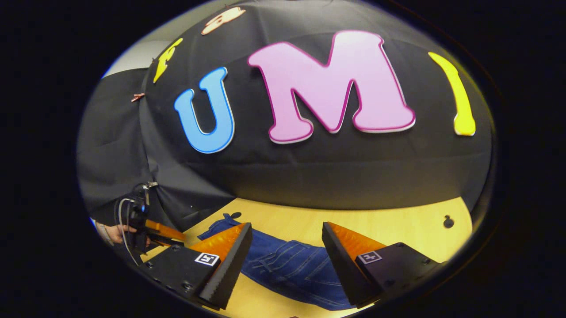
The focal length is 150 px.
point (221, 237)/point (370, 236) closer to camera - point (221, 237)
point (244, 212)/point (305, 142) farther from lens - point (244, 212)
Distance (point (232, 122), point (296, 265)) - 0.52 m
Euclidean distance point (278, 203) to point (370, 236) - 0.41 m
